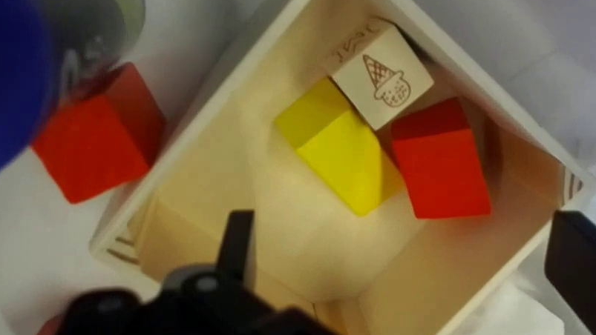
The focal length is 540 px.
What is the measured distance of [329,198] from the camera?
250mm

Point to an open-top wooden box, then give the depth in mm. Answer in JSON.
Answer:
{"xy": [300, 227], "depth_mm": 254}

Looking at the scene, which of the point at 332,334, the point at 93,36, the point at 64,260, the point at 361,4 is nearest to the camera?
the point at 332,334

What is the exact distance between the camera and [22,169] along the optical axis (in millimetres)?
225

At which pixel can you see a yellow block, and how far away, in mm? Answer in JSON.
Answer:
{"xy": [341, 156], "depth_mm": 217}

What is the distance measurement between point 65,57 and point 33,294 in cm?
18.1

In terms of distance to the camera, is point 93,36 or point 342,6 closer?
point 93,36

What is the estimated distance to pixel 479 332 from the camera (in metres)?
0.284

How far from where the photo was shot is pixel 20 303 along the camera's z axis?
0.806 ft

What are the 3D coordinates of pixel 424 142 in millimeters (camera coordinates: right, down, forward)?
(50, -10, 215)

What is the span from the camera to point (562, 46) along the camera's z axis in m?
0.243

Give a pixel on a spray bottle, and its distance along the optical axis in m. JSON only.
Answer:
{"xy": [4, 49], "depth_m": 0.083}

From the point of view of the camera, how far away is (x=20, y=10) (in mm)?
83

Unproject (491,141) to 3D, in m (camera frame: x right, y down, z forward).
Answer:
(0.087, -0.012, 0.245)

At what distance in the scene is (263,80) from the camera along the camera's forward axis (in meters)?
0.227

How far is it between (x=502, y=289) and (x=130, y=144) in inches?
7.81

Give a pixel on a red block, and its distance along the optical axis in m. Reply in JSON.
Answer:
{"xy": [100, 141], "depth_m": 0.173}

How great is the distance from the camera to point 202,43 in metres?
0.220

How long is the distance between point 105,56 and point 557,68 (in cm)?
19.7

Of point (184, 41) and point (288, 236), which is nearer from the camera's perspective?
point (184, 41)

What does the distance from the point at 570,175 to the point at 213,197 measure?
0.478 ft
